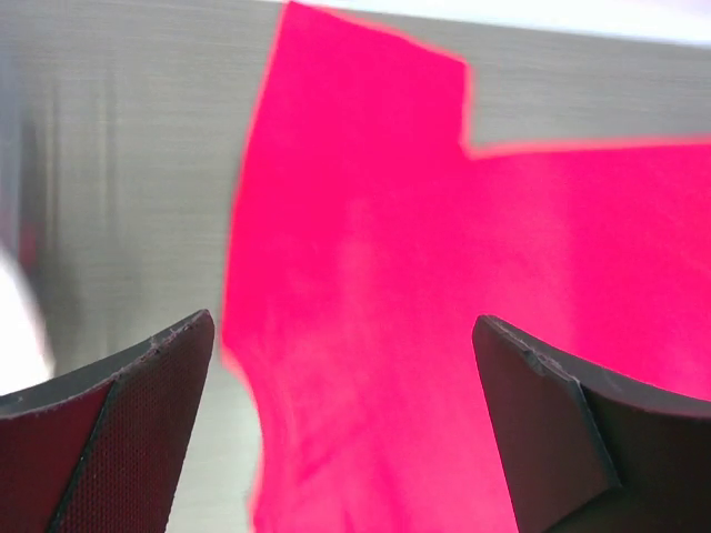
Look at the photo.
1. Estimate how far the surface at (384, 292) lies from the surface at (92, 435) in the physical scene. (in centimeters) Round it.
approx 32 centimeters
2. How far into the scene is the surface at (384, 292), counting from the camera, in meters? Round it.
Around 0.39 meters.
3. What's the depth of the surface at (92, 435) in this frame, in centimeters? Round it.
Estimated at 8 centimeters.
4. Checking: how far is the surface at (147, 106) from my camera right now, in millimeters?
It's 355 millimeters away.
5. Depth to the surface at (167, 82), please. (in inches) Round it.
The depth is 14 inches.
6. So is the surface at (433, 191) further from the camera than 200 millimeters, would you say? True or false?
True
